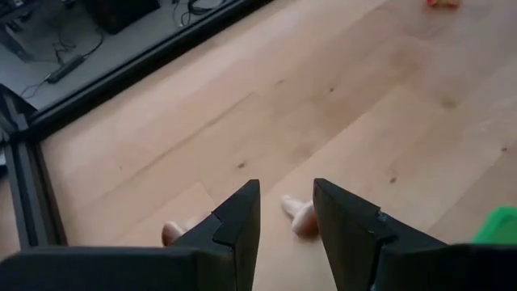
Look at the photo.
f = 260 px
Move the end effector until it points at the green basket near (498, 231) — how far in each direction, sideways and vertical? [cm] Round it. Leave out the unit. Count right and up as positive. Answer: [10, -2]
How far back from the lens is the green basket? [cm] Round it. Leave out the unit. Answer: 12
